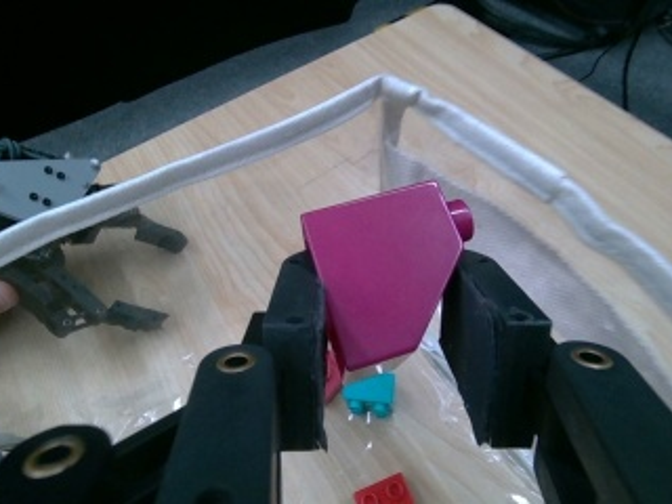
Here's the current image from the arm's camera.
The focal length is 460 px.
Does the magenta block at <381, 276> or the teal brick at <370, 397> sit farther from the camera? Reply in plain English.
=> Looks like the teal brick.
How far is the magenta block at <381, 276> away from the teal brick at <370, 397>? Reply in plain English.
=> approx 20.7 centimetres
I need to know which of the spot at pixel <103, 213> and the spot at pixel <316, 87> is farther from the camera. Reply in plain English.
=> Farther: the spot at pixel <316, 87>
Work out how far the spot at pixel <9, 381> is from the spot at pixel <316, 87>. Reply in plain English.
=> Around 38.8 centimetres.
Which one is more in the foreground, the spot at pixel <311, 91> or the spot at pixel <47, 290>? Reply in plain English.
=> Going with the spot at pixel <47, 290>.
Please report the distance between the lens and the spot at pixel <505, 171>. Reply in plain English.
=> It's roughly 15.5 centimetres from the lens.
The spot at pixel <70, 311> is how far from the spot at pixel <103, 213>? Reply in plain English.
=> 19.3 centimetres
how far away is the spot at pixel <47, 290> from the spot at pixel <311, 91>
Reply in plain English.
=> Approximately 32.3 centimetres.
